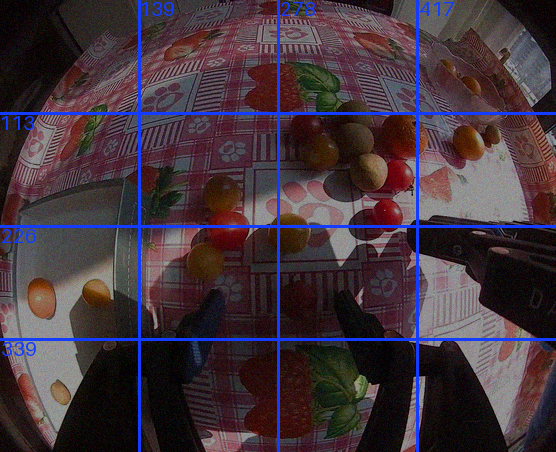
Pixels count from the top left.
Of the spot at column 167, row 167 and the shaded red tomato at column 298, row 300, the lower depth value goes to the shaded red tomato at column 298, row 300.
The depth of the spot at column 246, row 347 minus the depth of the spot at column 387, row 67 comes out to -49 mm.
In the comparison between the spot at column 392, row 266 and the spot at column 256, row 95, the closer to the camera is the spot at column 392, row 266.
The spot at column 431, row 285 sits 125 mm from the camera.
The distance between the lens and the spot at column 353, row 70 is 164 mm.
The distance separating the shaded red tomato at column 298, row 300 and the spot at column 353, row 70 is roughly 224 mm.
